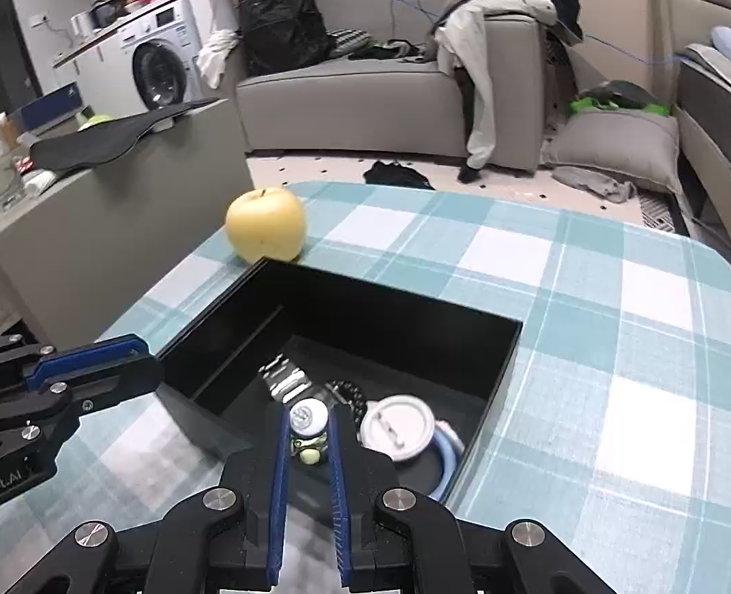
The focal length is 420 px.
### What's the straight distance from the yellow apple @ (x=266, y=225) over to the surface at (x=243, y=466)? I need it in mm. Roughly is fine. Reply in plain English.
About 289 millimetres.

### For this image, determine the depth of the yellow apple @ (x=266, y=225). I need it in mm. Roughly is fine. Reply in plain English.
Roughly 352 millimetres from the viewpoint.

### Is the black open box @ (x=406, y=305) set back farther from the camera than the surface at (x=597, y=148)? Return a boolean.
false

